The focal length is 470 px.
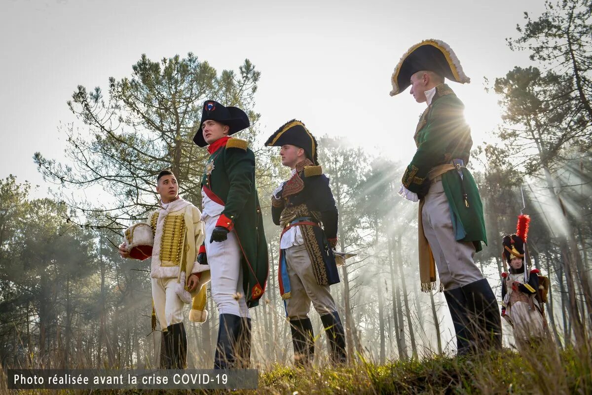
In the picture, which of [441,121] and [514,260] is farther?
[514,260]

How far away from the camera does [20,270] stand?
77.9 ft

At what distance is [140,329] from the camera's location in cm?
2981

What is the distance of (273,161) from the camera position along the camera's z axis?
12523mm

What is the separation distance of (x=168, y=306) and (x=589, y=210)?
21486 millimetres

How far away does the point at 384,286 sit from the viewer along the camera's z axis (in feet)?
96.4

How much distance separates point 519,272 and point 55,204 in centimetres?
1063

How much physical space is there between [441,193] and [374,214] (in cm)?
2069

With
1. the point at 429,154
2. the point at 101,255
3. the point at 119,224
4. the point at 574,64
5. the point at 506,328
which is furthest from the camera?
the point at 101,255

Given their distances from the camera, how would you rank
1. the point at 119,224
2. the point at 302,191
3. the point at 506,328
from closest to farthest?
1. the point at 506,328
2. the point at 302,191
3. the point at 119,224

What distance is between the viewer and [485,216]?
841 inches

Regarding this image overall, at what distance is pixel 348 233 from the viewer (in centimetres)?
2275

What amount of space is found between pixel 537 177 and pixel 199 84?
40.9ft

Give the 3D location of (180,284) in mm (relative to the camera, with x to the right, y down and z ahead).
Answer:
(-1124, 849, 4543)

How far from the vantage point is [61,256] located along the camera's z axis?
28.3 meters

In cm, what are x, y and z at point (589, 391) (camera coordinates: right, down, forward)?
(109, 72, 173)

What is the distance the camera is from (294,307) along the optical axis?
4.34m

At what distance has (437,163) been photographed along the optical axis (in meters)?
3.42

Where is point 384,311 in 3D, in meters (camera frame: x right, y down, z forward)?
(7.31, 9.41, 38.59)

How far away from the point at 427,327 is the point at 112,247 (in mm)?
27643

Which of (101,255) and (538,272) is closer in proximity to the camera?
(538,272)

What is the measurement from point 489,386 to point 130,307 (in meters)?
31.9

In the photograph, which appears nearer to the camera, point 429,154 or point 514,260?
point 429,154
